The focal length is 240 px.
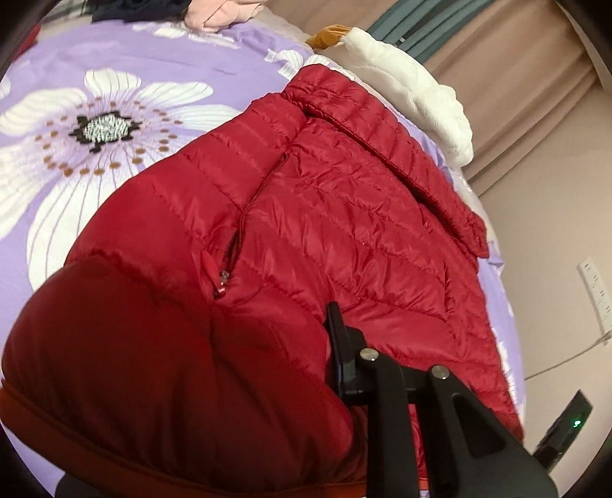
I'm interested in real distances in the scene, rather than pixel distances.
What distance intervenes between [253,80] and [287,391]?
379 millimetres

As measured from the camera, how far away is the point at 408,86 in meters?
0.450

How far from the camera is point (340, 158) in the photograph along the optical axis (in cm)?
16.7

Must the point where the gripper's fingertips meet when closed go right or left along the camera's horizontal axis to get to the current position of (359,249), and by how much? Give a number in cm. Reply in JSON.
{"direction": "right", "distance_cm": 3.0}

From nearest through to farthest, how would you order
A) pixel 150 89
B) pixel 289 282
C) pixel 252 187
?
pixel 289 282, pixel 252 187, pixel 150 89

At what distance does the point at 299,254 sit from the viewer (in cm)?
11.3

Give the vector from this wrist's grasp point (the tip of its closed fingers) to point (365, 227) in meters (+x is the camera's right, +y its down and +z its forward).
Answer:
(0.036, -0.051, 0.012)

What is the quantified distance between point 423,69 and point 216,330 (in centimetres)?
75.1

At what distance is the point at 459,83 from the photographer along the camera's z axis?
802 mm

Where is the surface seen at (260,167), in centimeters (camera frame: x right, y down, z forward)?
(-2.8, -5.2, 13.2)

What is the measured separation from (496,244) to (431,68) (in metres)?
0.952

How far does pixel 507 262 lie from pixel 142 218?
140.4 cm

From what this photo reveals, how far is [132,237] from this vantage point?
7.2 cm

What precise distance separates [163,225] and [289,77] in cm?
41.0

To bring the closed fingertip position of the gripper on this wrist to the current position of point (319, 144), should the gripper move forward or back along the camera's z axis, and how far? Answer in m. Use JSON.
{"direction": "forward", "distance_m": 0.034}

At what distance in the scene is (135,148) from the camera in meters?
0.120

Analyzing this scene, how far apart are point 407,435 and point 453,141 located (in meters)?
0.677

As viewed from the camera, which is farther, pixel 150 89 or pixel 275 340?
pixel 150 89

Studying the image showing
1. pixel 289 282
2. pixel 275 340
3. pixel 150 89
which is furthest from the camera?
pixel 150 89

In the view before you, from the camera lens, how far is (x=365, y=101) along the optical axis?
219 millimetres

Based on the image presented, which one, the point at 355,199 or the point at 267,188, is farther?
the point at 355,199

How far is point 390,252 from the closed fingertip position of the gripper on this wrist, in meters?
0.066

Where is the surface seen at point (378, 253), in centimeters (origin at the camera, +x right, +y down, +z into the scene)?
(4.2, 0.0, 13.6)

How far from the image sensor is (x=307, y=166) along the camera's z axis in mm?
150

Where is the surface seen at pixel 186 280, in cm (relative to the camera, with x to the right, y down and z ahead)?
(-4.4, 0.9, 7.8)

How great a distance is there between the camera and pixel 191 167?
105 mm

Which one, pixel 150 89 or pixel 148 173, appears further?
pixel 150 89
